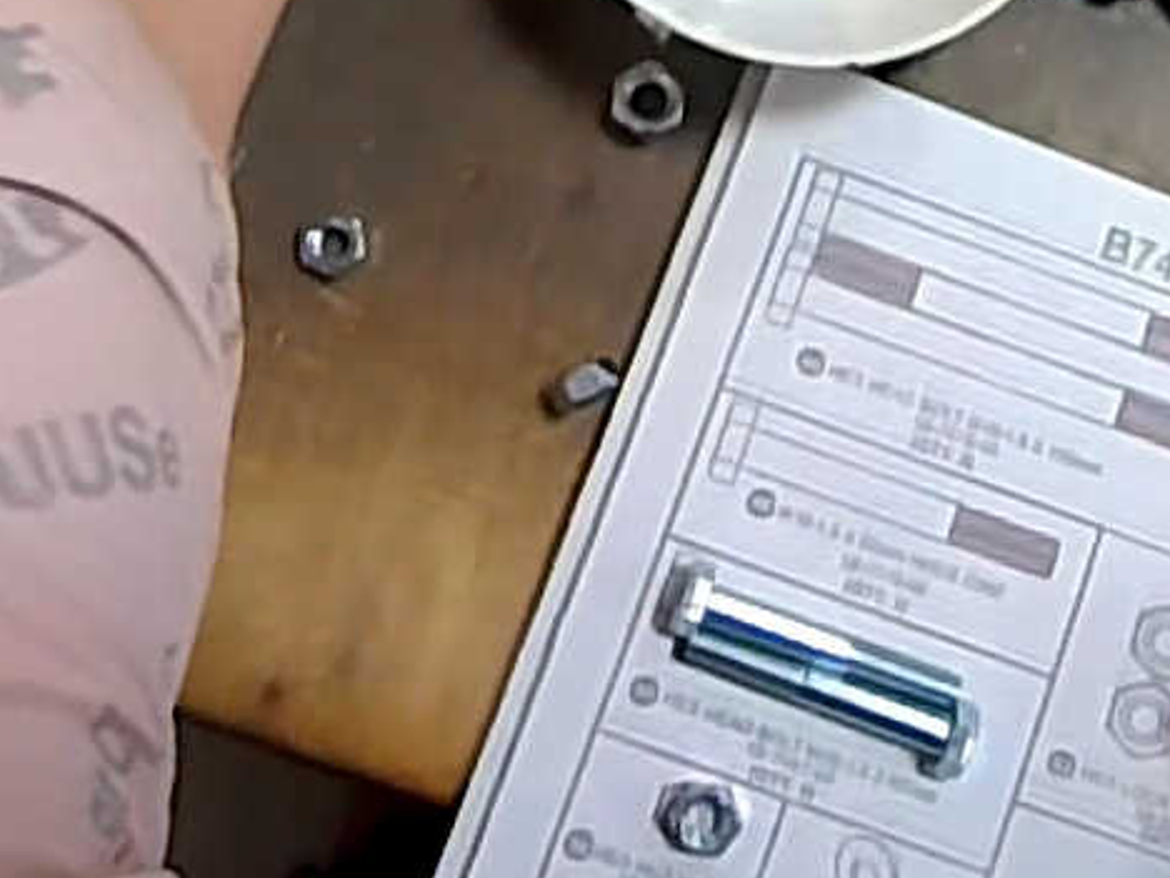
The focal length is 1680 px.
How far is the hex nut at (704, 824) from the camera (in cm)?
39.2
